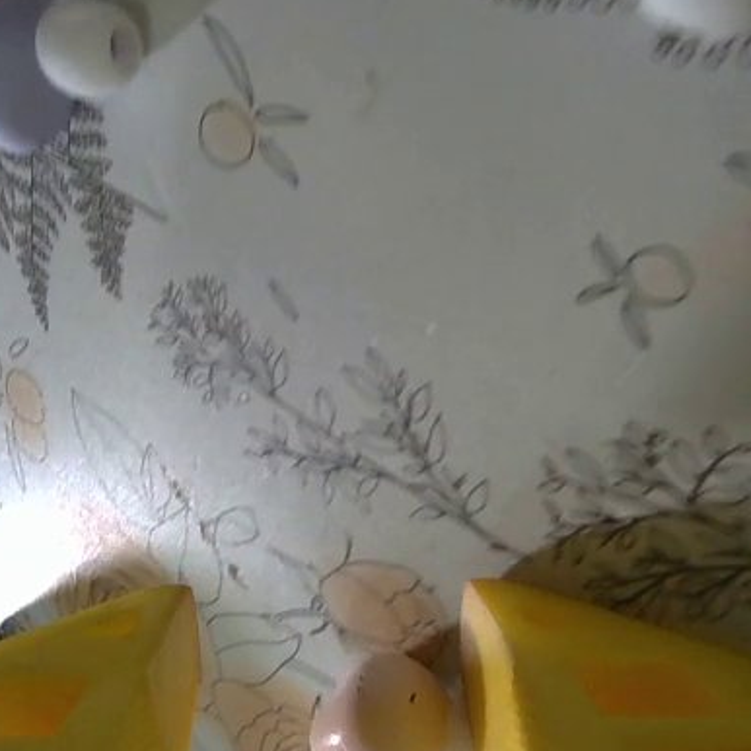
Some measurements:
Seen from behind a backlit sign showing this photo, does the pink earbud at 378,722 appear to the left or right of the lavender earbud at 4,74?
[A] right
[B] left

[B] left

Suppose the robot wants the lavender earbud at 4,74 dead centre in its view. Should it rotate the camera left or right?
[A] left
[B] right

[A] left

